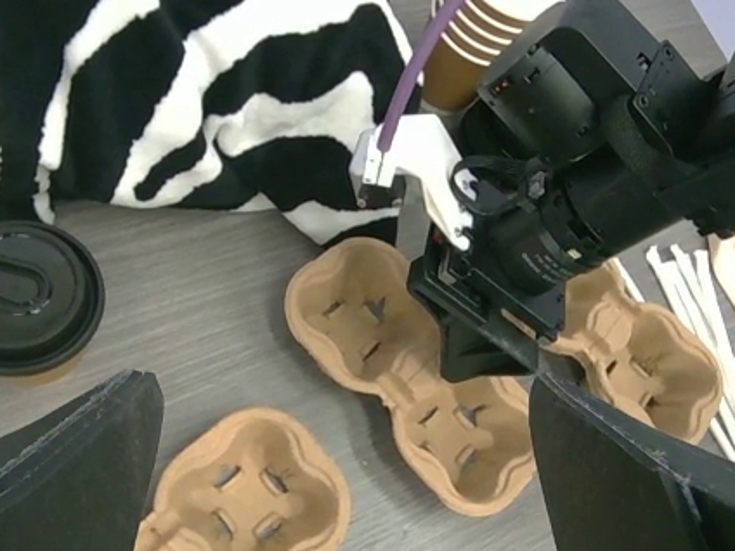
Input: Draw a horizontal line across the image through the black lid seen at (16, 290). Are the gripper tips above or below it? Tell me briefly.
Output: The gripper tips appear below the black lid seen at (16, 290) in the image.
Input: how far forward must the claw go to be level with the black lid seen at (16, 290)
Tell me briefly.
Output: 154mm from the fingertips.
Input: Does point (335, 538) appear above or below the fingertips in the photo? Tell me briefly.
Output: In the photo, point (335, 538) is below the fingertips.
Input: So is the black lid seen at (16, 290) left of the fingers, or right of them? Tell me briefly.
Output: Should be left.
